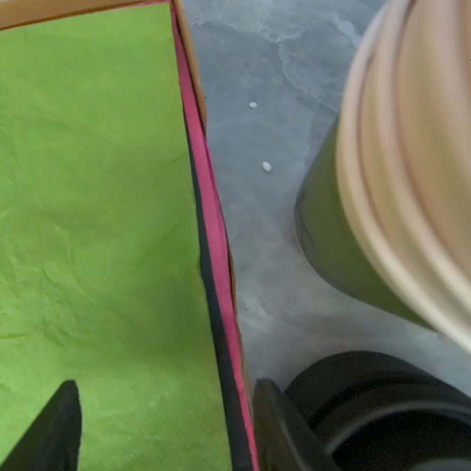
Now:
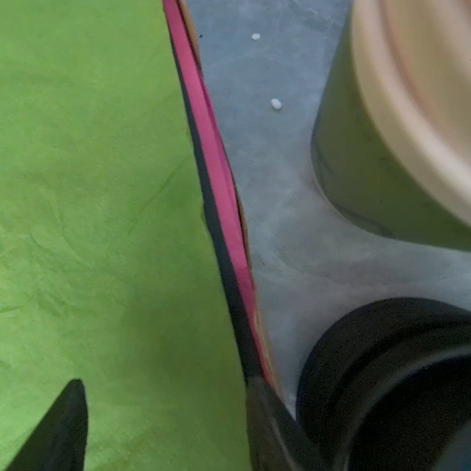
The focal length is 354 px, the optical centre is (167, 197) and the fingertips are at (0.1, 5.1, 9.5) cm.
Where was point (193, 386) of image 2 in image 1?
[179, 420]
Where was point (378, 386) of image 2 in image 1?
[342, 428]
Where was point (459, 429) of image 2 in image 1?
out of view
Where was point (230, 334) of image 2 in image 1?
[215, 375]
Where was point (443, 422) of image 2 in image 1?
[393, 467]
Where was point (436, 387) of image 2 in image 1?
[389, 434]
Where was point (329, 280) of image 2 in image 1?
[303, 329]
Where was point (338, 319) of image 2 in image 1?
[308, 366]
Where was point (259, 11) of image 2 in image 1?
[257, 83]
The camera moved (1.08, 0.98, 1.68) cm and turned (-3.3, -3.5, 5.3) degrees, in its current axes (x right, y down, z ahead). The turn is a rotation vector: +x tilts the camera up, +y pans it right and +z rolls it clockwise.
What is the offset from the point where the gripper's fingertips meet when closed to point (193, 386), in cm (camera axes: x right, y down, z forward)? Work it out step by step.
Same point in image 1: (179, 420)
Lens distortion: small
Without the rotation = (179, 420) rotated by (3.3, 3.5, -5.3) degrees = (219, 391)
Shift in x = 219 − 193 = 26 px
Pixels from centre = 219 − 167 = 52 px
Depth = (focal length × move right − pixels from centre × move ahead) ÷ shift = (354 × 1.08 − 52 × 1.68) ÷ 26 = (382.32 − 87.36) ÷ 26 = 294.96 ÷ 26 = 11.3 cm
Right of the camera ≈ 0.8 cm
Down from the camera ≈ 5.6 cm
From the fingertips = (right, down, depth) − fingertips = (0.8, 5.6, 11.3) − (0.1, 5.1, 9.5) = (0.7, 0.5, 1.8) cm
Is that point where the fingertips would close? maybe
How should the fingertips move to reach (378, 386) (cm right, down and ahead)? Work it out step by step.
Same point in image 1: (342, 428)
Lens distortion: small
Without the rotation = (342, 428) rotated by (3.3, 3.5, -5.3) degrees = (383, 389)
Shift in x = 383 − 378 = 5 px, too small to triangulate
Depth by eye ≈ 10.2 cm
Right of the camera ≈ 6.1 cm
Down from the camera ≈ 5.1 cm
From the fingertips = (right, down, depth) − fingertips = (6.1, 5.1, 10.2) − (0.1, 5.1, 9.5) = (6.0, 0.0, 0.7) cm
Is that point where the fingertips would close? no
